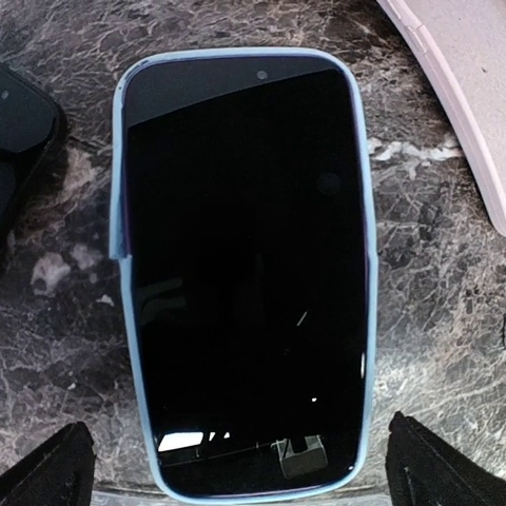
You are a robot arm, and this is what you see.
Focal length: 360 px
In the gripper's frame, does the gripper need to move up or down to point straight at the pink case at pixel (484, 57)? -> You'd move up.
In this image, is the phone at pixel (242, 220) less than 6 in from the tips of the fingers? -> Yep
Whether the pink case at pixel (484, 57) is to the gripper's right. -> Yep
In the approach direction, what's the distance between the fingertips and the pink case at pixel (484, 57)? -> 66 mm in the pointing direction.
